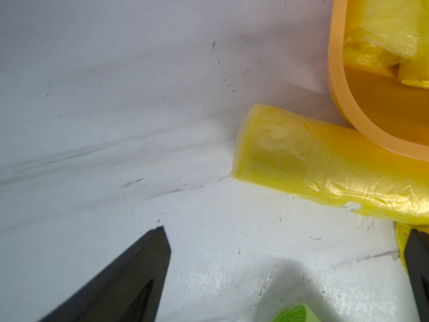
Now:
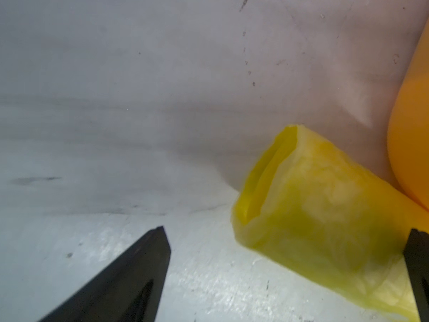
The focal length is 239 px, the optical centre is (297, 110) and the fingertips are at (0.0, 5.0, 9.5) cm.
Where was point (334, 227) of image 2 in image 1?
[281, 152]
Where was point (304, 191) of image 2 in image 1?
[256, 136]
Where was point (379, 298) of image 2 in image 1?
[329, 191]
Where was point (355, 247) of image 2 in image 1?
[299, 160]
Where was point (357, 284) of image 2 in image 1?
[311, 185]
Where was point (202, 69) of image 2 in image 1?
[200, 93]
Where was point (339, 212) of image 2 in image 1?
[282, 143]
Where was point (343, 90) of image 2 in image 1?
[295, 74]
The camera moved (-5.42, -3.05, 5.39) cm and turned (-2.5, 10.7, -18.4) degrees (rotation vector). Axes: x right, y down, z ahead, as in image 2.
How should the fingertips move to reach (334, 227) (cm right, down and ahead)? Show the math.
Match in image 1: (281, 152)
Lens distortion: small
With the camera's turn undone = (281, 152) rotated by (2.5, -10.7, 18.4) degrees = (225, 128)
Parallax in x = 225 - 334 = -109 px
Pixels from centre = 225 - 297 = -72 px
Depth = (focal length × move right - pixels from centre × move ahead) / parallax = (239 × (-5.42) - (-72) × 5.39) / (-109) = (-1295.38 - (-388.08)) / (-109) = -907.3 / (-109) = 8.3 cm
Right of the camera ≈ 1.3 cm
Down from the camera ≈ 3.9 cm
Offset = (right, down, depth) - fingertips = (1.3, 3.9, 8.3) - (0.0, 5.0, 9.5) = (1.3, -1.1, -1.2) cm
If I closed now, would that point be between the fingertips? maybe
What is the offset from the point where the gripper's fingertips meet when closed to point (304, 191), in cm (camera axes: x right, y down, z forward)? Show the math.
Match in image 1: (256, 136)
Lens distortion: small
With the camera's turn undone = (256, 136) rotated by (2.5, -10.7, 18.4) degrees = (204, 104)
Parallax in x = 204 - 304 = -100 px
Pixels from centre = 204 - 297 = -93 px
Depth = (focal length × move right - pixels from centre × move ahead) / parallax = (239 × (-5.42) - (-93) × 5.39) / (-100) = (-1295.38 - (-501.27)) / (-100) = -794.11 / (-100) = 7.9 cm
Right of the camera ≈ 0.2 cm
Down from the camera ≈ 2.5 cm
Offset = (right, down, depth) - fingertips = (0.2, 2.5, 7.9) - (0.0, 5.0, 9.5) = (0.2, -2.5, -1.6) cm
If I closed now, would that point be between the fingertips? no
